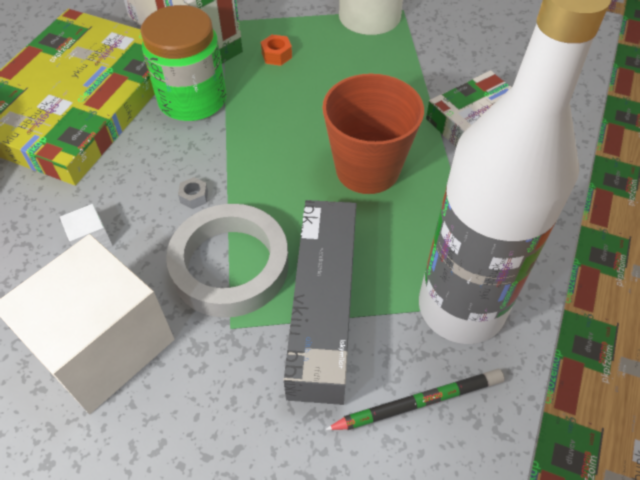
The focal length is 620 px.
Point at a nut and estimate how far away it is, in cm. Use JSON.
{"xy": [276, 50], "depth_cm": 71.6}
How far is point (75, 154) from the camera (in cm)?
60.9
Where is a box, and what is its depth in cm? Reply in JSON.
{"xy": [88, 321], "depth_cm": 44.6}
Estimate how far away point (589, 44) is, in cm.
31.0
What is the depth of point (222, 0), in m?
0.670
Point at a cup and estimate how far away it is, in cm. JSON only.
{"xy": [373, 121], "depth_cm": 62.5}
